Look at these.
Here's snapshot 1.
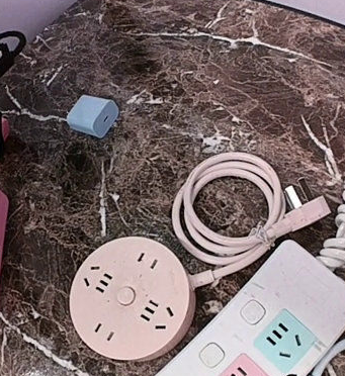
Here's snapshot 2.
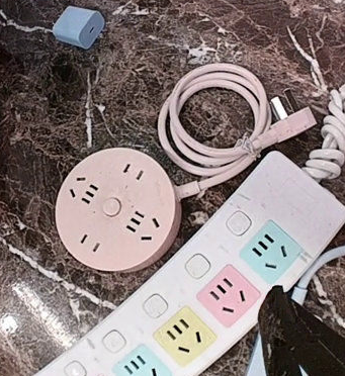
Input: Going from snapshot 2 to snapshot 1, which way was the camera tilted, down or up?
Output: up
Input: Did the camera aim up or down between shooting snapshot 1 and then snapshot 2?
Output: down
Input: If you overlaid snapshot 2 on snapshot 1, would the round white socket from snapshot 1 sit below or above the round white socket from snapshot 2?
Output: below
